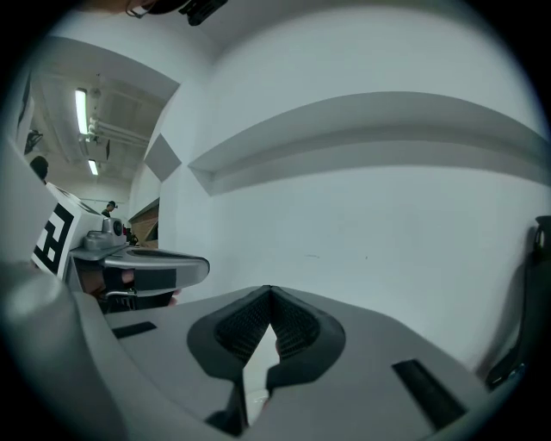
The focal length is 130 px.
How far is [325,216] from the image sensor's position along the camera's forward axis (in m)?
0.396

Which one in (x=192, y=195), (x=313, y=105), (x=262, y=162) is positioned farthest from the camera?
(x=192, y=195)

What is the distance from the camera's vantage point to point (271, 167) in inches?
19.76

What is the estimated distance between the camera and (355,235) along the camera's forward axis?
34.8 cm

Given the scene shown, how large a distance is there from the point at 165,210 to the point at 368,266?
99.5 centimetres

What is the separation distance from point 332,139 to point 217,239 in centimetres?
67.2

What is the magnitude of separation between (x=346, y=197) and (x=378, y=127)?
0.282 m

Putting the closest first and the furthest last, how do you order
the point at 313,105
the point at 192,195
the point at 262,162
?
the point at 313,105
the point at 262,162
the point at 192,195

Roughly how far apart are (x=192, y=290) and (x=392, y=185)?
3.190ft

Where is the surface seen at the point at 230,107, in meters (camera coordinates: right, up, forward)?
(-0.197, 0.494, 0.445)

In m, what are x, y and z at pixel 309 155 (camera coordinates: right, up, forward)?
(0.122, 0.232, 0.429)

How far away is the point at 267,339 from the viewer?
13.06 inches

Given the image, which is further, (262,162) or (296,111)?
(262,162)

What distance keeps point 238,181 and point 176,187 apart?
13.50 inches

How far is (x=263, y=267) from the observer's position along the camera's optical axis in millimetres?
494

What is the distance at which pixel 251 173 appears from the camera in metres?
0.548

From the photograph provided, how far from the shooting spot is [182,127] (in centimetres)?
54.0

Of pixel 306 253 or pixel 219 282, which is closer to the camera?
pixel 306 253

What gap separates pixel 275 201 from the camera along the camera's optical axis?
19.03 inches

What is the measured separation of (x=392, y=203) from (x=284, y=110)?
0.415 meters

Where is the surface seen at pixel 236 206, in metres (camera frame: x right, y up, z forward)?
(-0.179, 0.065, 0.580)

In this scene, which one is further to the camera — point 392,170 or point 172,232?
point 172,232

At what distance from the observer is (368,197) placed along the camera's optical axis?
1.097ft
